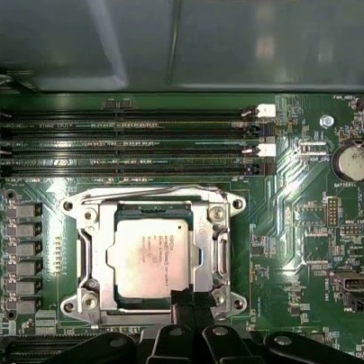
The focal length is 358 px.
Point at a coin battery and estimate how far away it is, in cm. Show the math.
Position in the image: (352, 162)
Endpoints: (344, 144), (361, 180)
Apparent span = √((361 − 344)² + (180 − 144)²) = 40 px
Real span ≈ 2.2 cm
Distance = focal length × real span ÷ apparent span = 358 × 2.2 ÷ 40 = 19.7 cm
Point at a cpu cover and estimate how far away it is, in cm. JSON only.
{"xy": [91, 258], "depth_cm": 19.3}
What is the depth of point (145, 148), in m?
0.197
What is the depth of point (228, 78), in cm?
18.3
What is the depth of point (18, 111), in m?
0.195
